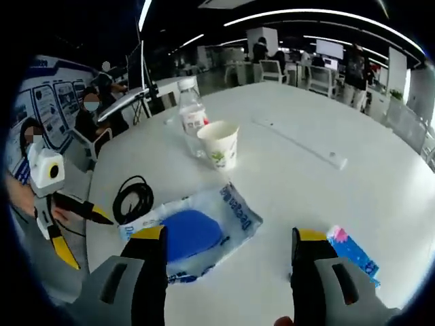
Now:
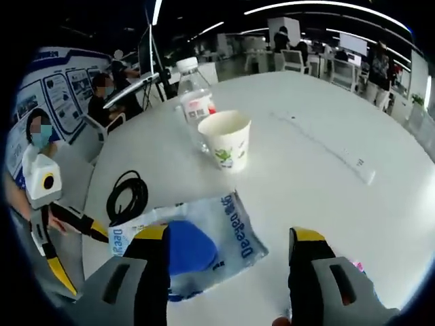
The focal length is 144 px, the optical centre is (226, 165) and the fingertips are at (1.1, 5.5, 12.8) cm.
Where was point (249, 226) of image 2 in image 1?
[245, 205]
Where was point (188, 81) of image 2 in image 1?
[186, 97]
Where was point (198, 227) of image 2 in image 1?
[204, 213]
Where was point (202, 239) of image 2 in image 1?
[207, 223]
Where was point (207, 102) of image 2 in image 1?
[202, 115]
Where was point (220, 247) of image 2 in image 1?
[223, 226]
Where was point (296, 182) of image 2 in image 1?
[279, 173]
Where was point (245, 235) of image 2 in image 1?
[243, 212]
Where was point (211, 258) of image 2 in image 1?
[217, 236]
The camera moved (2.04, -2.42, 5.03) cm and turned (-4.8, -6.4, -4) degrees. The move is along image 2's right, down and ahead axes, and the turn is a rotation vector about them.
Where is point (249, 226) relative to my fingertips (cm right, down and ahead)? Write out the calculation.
Match in image 1: (245, 205)
Lens distortion: too large to triangulate
Depth by eye ≈ 14.2 cm
Right of the camera ≈ 2.5 cm
Down from the camera ≈ 6.5 cm
Offset = (right, down, depth) − fingertips = (2.5, 6.5, 14.2) − (1.1, 5.5, 12.8) = (1.4, 1.0, 1.4) cm
Between the fingers? maybe
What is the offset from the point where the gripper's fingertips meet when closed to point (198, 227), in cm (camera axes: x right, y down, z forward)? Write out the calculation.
Match in image 1: (204, 213)
Lens distortion: small
Without the rotation = (204, 213) rotated by (4.8, 6.4, 4) degrees = (218, 198)
Disparity in y = 198 − 227 = -29 px
Pixels from centre = 198 − 165 = 33 px
Depth = (focal length × move down − pixels from centre × move ahead) / disparity = (144 × (-2.42) − 33 × 5.03) / (-29) = (-348.48 − 165.99) / (-29) = -514.47 / (-29) = 17.7 cm
Right of the camera ≈ -3.7 cm
Down from the camera ≈ 8.2 cm
Offset = (right, down, depth) − fingertips = (-3.7, 8.2, 17.7) − (1.1, 5.5, 12.8) = (-4.8, 2.7, 4.9) cm
Between the fingers? no
